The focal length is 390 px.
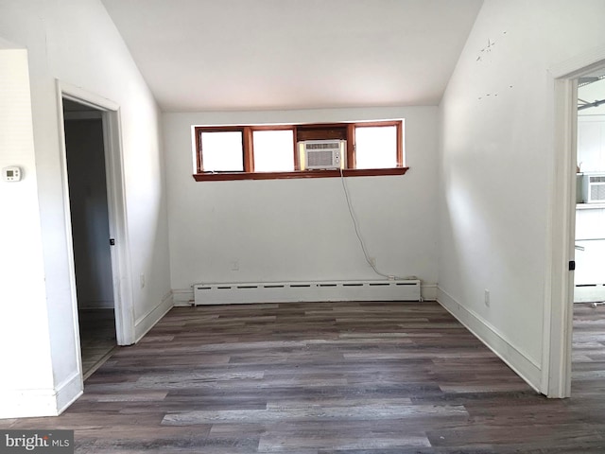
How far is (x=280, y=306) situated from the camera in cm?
436

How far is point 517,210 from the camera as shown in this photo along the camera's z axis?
2686 millimetres

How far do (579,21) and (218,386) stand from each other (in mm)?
2969

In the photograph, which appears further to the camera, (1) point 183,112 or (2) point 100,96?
(1) point 183,112

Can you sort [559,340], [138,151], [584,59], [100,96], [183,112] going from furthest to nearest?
[183,112] > [138,151] > [100,96] > [559,340] > [584,59]

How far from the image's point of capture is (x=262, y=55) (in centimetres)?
359

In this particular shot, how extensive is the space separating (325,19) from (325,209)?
1.96m

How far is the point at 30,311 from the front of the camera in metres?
2.26

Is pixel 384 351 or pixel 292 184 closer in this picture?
pixel 384 351

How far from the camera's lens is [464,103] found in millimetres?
3551

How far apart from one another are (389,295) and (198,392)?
8.49 feet

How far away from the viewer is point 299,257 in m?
4.54

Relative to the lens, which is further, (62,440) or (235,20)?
(235,20)

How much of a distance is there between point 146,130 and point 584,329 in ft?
14.7

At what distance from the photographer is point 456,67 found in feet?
12.2

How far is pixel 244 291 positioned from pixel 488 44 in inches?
132

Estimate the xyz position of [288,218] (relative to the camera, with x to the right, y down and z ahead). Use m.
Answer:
(-0.16, -0.10, 4.51)

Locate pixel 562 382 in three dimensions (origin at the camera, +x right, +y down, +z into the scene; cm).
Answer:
(157, 94, 237)

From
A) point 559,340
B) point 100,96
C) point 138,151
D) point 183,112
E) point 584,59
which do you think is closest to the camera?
point 584,59

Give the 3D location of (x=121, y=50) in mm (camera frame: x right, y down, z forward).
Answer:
(-1552, -1512, 3361)

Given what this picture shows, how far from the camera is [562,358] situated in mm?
2365

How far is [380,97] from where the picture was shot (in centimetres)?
421

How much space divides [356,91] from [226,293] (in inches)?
104
